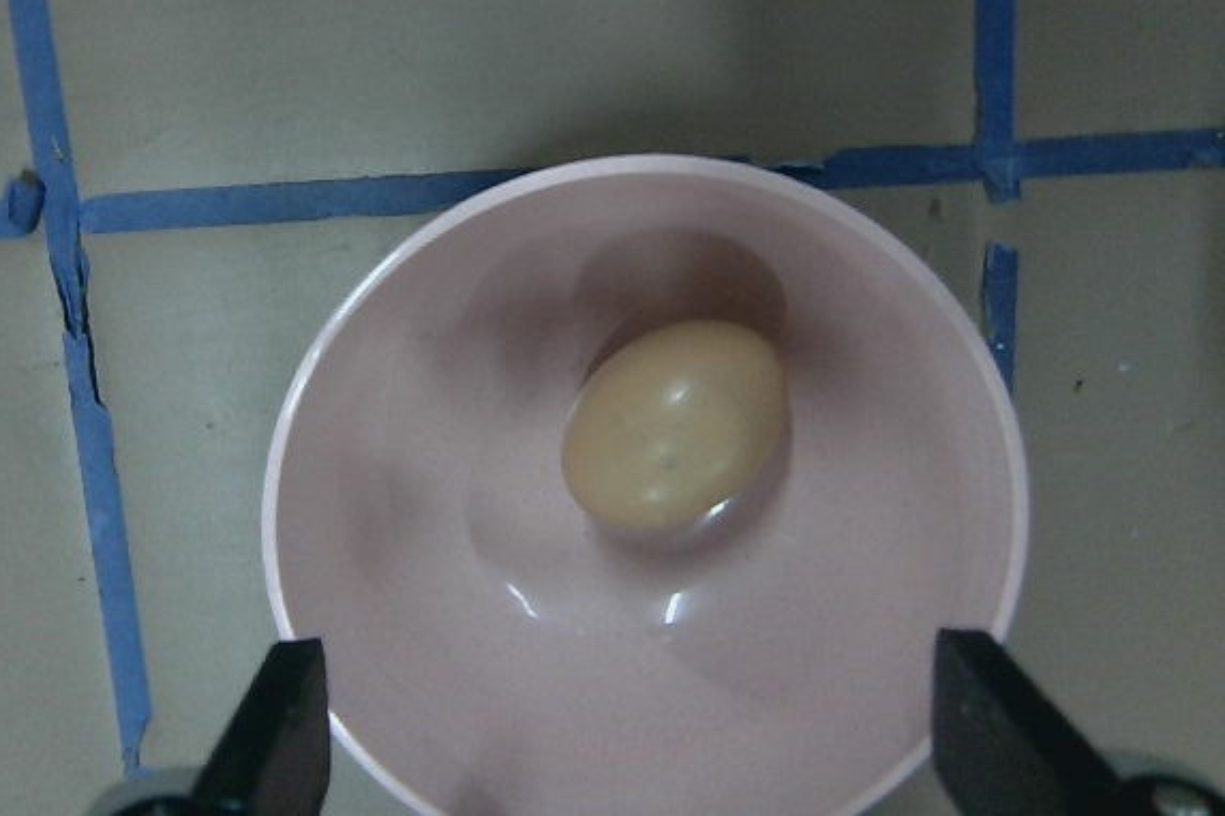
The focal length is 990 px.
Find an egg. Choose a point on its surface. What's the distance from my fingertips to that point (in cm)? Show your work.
Where the fingertips would meet: at (622, 660), depth ≈ 16.0 cm
Egg: at (675, 425), depth ≈ 21.8 cm
Forward = object depth - fingertip depth = 21.8 - 16.0 = 5.8 cm
Right of the fingertips ≈ 1.6 cm
Down from the fingertips ≈ -3.1 cm
Straight-line distance = √(forward² + right² + down²) = √(5.8² + 1.6² + (-3.1)²) = 6.8 cm
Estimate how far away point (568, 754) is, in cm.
23.0
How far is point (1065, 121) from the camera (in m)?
0.236
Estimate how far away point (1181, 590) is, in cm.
25.9
